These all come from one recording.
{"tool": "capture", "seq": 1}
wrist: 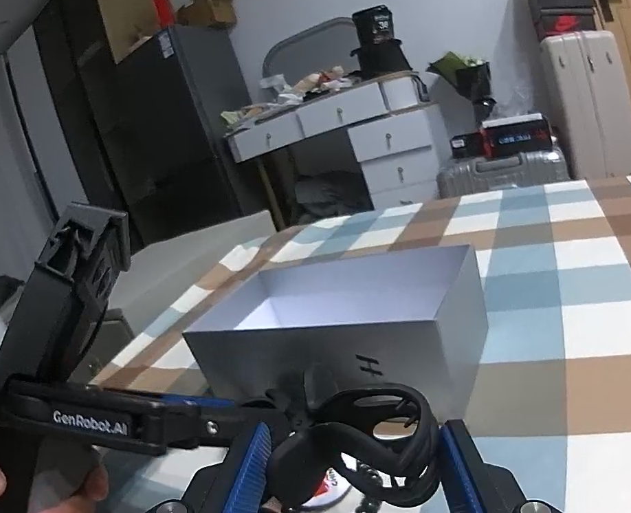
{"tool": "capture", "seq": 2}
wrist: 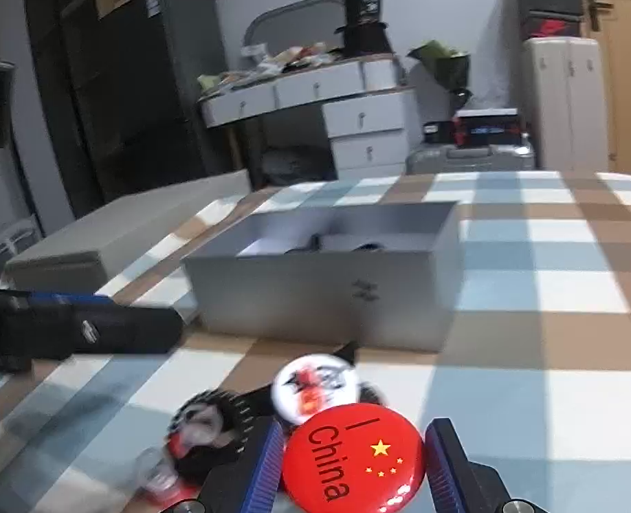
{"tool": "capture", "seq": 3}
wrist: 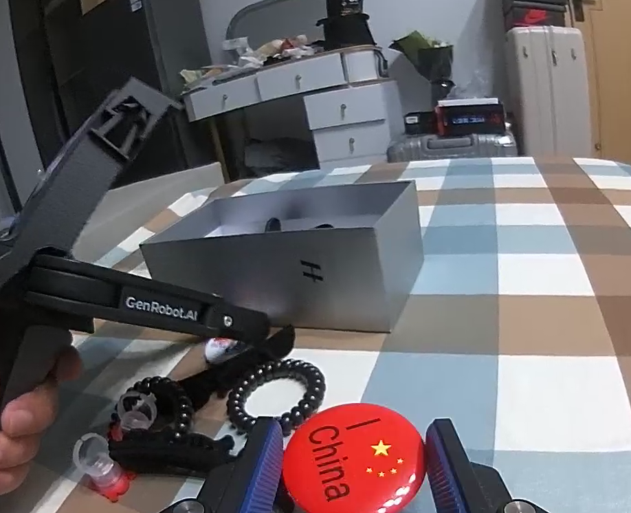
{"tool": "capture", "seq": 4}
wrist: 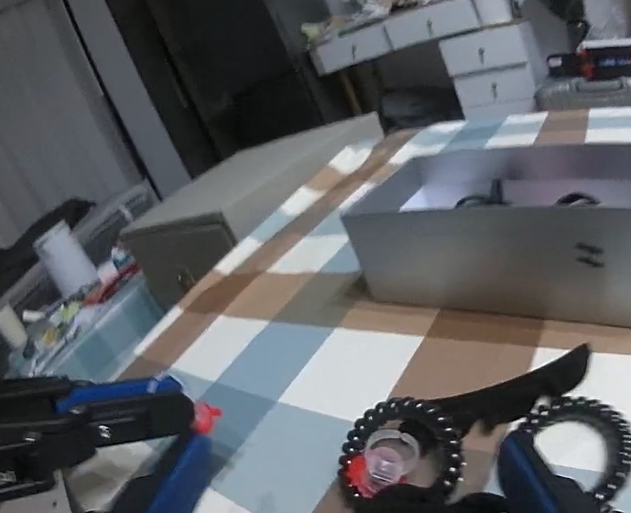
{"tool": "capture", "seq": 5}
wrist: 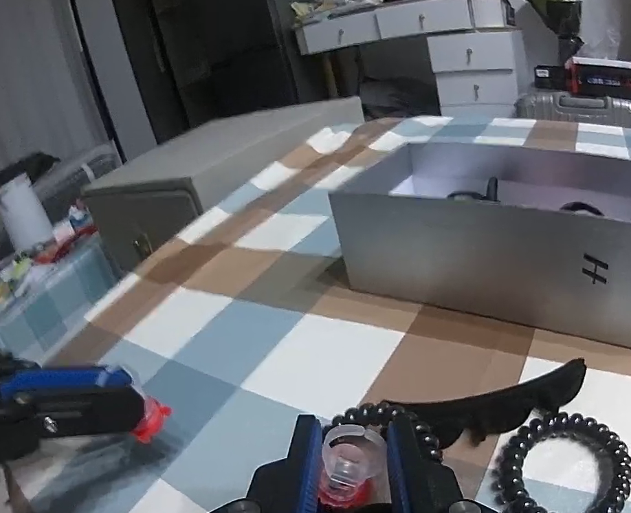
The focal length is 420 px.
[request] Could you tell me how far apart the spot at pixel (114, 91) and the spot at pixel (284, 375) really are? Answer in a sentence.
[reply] Measured in 3D, the distance from the spot at pixel (114, 91) to the spot at pixel (284, 375) is 127.6 inches.
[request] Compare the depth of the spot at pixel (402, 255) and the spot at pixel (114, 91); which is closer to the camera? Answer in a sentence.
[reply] Comparing the spot at pixel (402, 255) and the spot at pixel (114, 91), the smaller distance from the camera belongs to the spot at pixel (402, 255).
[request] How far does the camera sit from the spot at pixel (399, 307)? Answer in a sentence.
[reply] The camera sees the spot at pixel (399, 307) at a depth of 9.2 inches.
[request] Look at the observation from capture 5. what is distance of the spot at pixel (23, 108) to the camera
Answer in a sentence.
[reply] From the lens, the spot at pixel (23, 108) is about 101.9 inches away.
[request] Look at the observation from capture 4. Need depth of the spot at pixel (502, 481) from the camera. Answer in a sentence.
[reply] The scene depth at the spot at pixel (502, 481) is 3.8 inches.
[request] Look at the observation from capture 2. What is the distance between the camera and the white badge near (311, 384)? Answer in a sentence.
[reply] The camera is separated from the white badge near (311, 384) by 8.3 inches.
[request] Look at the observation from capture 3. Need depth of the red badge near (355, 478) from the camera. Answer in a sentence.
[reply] The red badge near (355, 478) lies at roughly 4.1 inches from the camera.
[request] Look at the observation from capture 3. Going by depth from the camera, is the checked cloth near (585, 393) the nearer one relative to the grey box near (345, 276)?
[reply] Yes
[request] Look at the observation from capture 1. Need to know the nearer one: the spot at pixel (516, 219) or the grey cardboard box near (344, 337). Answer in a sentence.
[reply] Comparing the spot at pixel (516, 219) with the grey cardboard box near (344, 337), the nearer to the camera is the grey cardboard box near (344, 337).
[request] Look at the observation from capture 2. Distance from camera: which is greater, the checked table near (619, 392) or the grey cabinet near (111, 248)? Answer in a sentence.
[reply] When the checked table near (619, 392) and the grey cabinet near (111, 248) are compared by camera distance, the farther is the grey cabinet.
